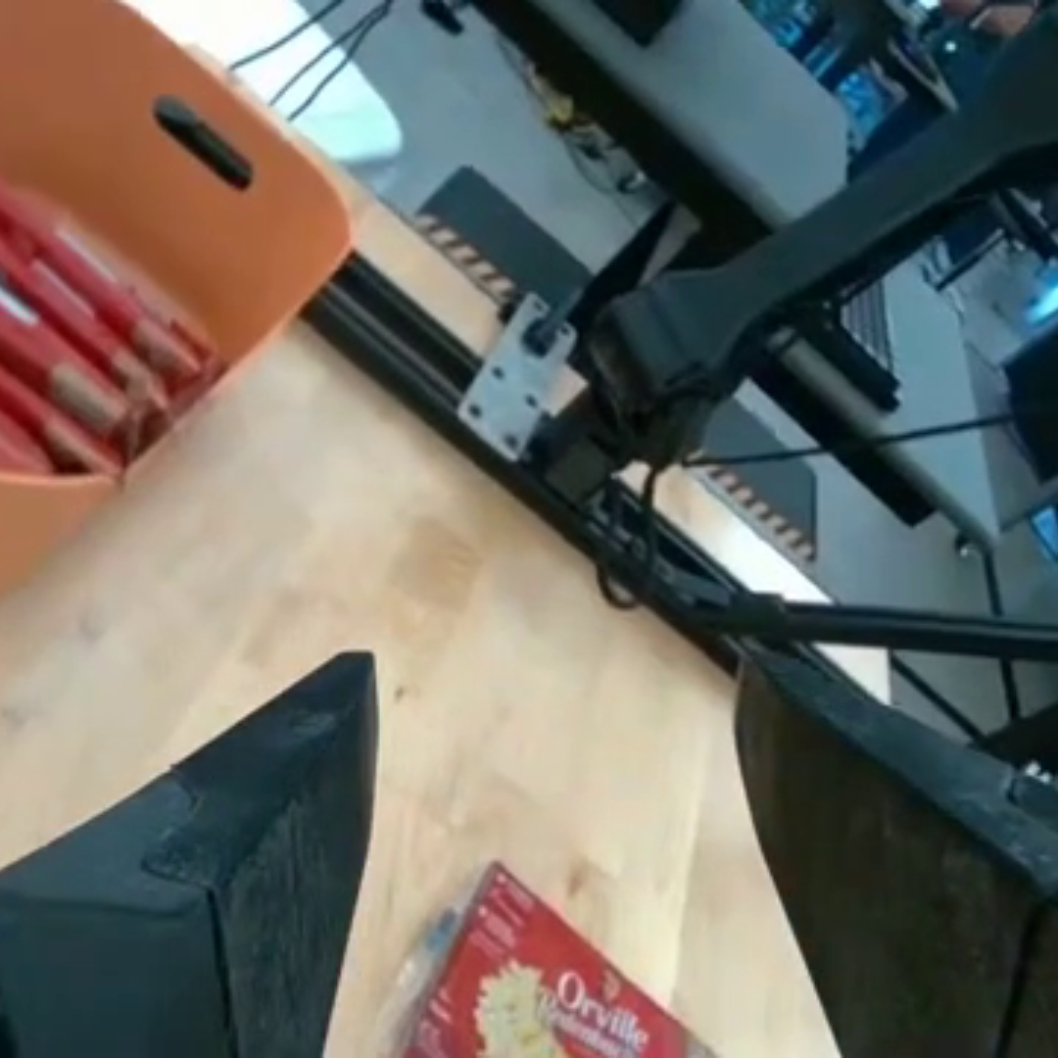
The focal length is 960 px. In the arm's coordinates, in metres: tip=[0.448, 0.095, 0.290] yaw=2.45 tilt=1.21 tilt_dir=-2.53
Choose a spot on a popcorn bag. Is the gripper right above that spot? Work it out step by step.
Popcorn bag: at (524, 997)
Spot straight below the gripper: below the image
Gap right in the image ≈ 0.205 m
Gap up in the image ≈ 0.083 m
Image right, in the arm's axes = (cos(yaw), sin(yaw)) = (cos(2.45), sin(2.45)) = (-0.770, 0.638)
Image up, in the arm's axes = (-sin(yaw), cos(yaw)) = (-0.638, -0.770)
Move = gap right × image right + gap up × image up = 0.205 × (-0.770, 0.638) + 0.083 × (-0.638, -0.770) = (-0.211, 0.067) m
Target = tip + move = (0.448, 0.095) + (-0.211, 0.067) = (0.237, 0.162) m
Length of the move = √((-0.211)² + 0.067²) = 0.221 m
Lined up (within 0.02 m)? 0.221 ≥ 0.02, so no
